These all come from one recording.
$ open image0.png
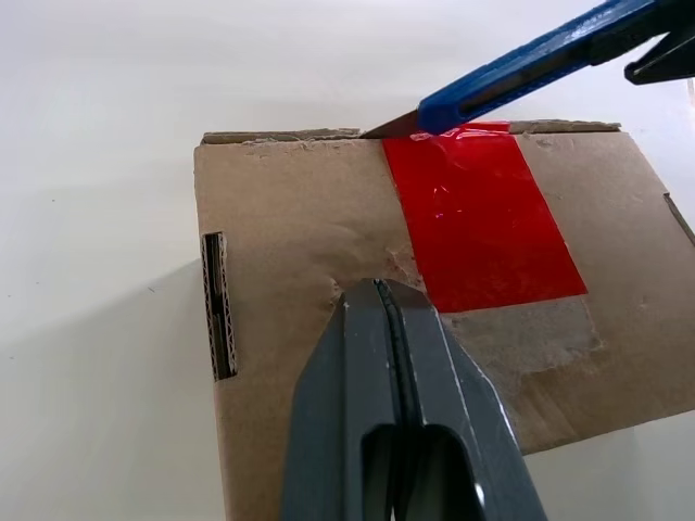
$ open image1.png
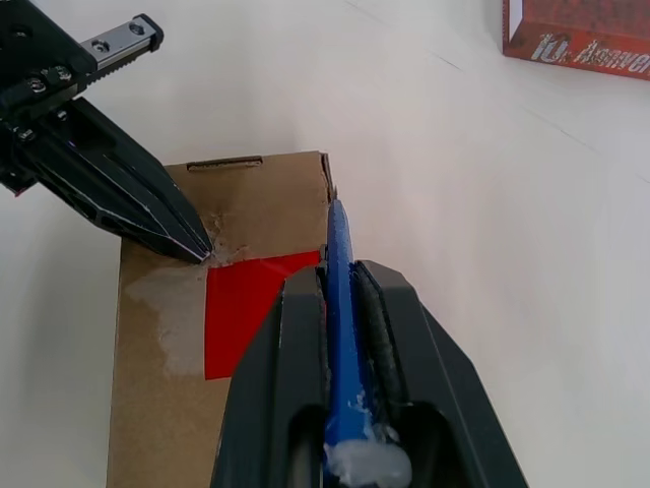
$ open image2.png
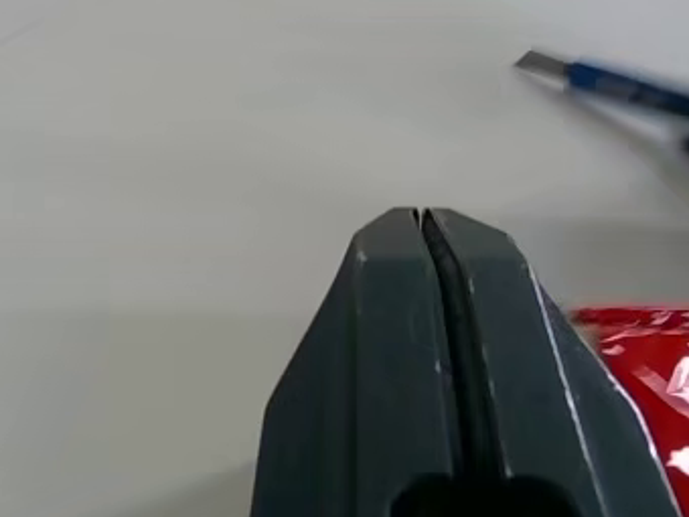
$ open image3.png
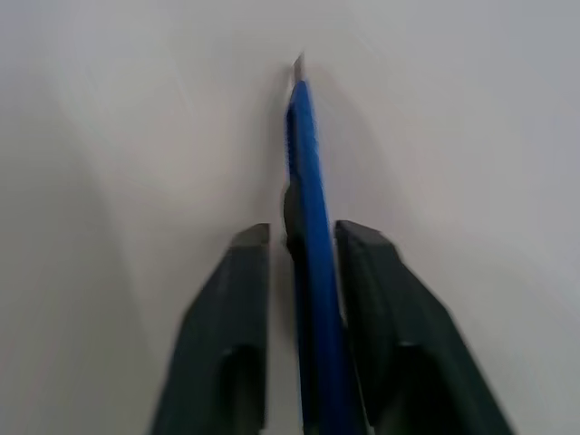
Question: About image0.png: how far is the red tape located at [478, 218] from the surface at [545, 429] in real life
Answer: Close to 5.9 centimetres.

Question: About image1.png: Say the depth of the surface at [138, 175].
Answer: About 15.1 centimetres from the camera.

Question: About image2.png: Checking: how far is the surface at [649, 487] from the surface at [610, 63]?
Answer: About 29.7 centimetres.

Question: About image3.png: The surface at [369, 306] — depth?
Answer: Depth: 6.7 centimetres.

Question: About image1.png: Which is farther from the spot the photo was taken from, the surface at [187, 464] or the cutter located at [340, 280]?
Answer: Probably the surface at [187, 464].

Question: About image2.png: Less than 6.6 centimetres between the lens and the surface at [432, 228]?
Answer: no

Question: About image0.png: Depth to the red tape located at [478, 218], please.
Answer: About 12.6 centimetres.

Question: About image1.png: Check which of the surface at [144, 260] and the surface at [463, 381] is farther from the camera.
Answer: Looks like the surface at [144, 260].

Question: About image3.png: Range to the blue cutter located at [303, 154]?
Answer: It's about 9.8 centimetres away.

